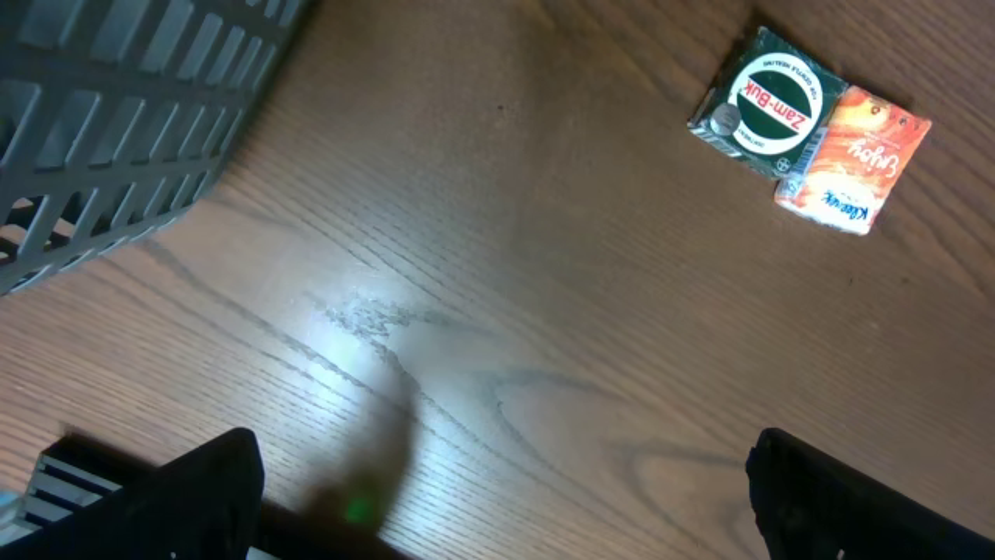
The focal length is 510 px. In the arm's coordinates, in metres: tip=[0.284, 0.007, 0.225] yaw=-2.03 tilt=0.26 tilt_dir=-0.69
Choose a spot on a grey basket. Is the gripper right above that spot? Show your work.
Grey basket: at (136, 75)
Going straight down, the gripper lands at: (477, 259)
Gap right in the picture ≈ -0.114 m
Gap up in the picture ≈ 0.084 m
Picture right, in the arm's axes = (cos(yaw), sin(yaw)) = (cos(-2.03), sin(-2.03)) = (-0.443, -0.896)
Picture up, in the arm's axes = (-sin(yaw), cos(yaw)) = (0.896, -0.443)
Move = gap right * picture right + gap up * picture up = -0.114 * (-0.443, -0.896) + 0.084 * (0.896, -0.443) = (0.126, 0.065) m
New position = tip + move = (0.284, 0.007) + (0.126, 0.065) = (0.410, 0.072) m
Length of the move = sqrt(0.126^2 + 0.065^2) = 0.142 m
Lined up (within 0.02 m)? 0.142 >= 0.02, so no
